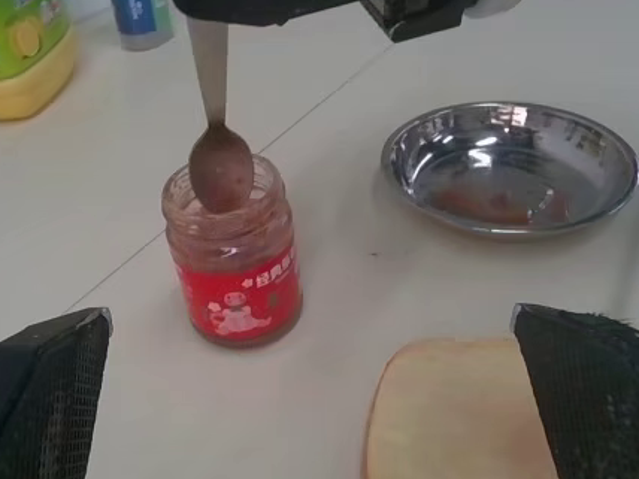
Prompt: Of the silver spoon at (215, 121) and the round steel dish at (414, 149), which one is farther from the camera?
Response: The round steel dish.

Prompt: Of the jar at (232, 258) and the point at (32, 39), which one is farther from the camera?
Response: The point at (32, 39).

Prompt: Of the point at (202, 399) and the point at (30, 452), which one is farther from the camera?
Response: The point at (202, 399).

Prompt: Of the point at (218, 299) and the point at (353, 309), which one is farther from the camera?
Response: The point at (353, 309).

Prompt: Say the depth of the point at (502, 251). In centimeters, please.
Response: 32.2cm.

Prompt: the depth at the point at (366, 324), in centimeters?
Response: 28.7cm.

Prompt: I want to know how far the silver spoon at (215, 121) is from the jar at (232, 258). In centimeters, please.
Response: 5.6cm.

